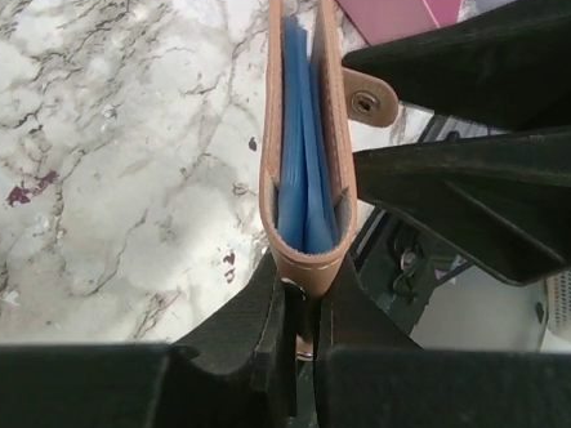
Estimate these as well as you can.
Q: How far is the spot at 98,240 from the spot at 186,14 in mm? Digits only.
A: 141
Q: What distance is there between the spot at 347,322 and the spot at 469,235 in mm? Digits only.
A: 96
Q: Next: the spot at 48,333 or the spot at 347,322, which is closer to the camera?
A: spot at 347,322
